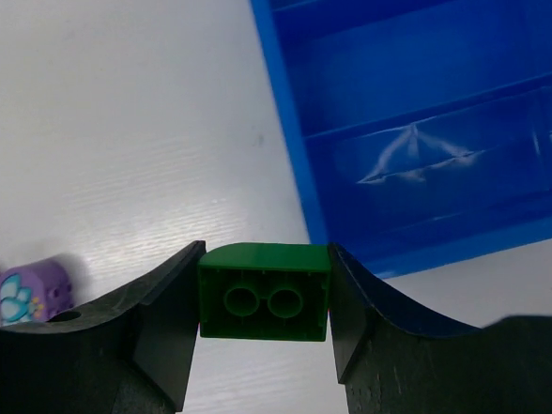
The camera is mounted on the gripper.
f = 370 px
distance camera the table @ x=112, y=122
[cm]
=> 30
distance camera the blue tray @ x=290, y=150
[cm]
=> 21
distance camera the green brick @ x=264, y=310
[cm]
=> 13
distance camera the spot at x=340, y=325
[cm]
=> 11
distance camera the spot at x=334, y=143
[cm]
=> 29
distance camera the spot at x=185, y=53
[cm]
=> 29
